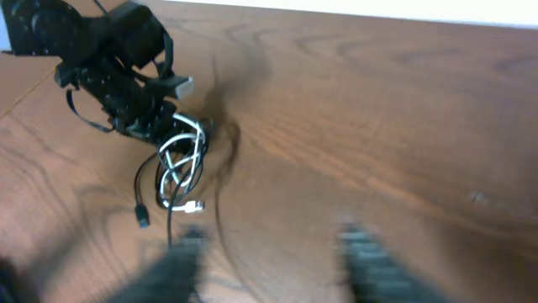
**Is the black plug at (140, 209) less than 900 millimetres away from the gripper tips or not?**
Yes

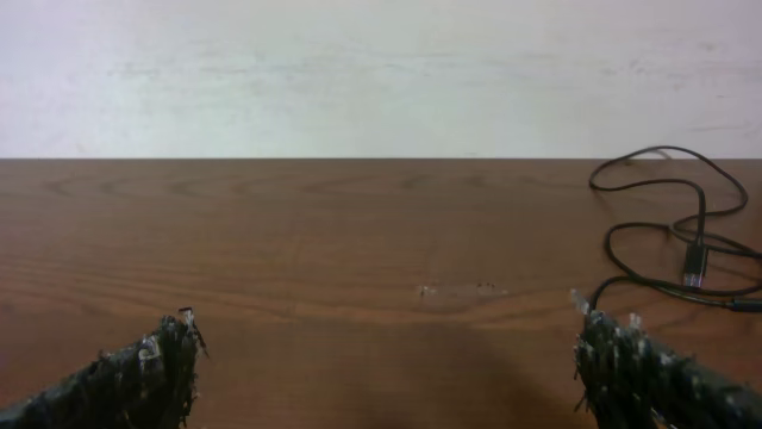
**Is the small plug at (694, 269) less than 300 millimetres away from the gripper tips or not?**
No

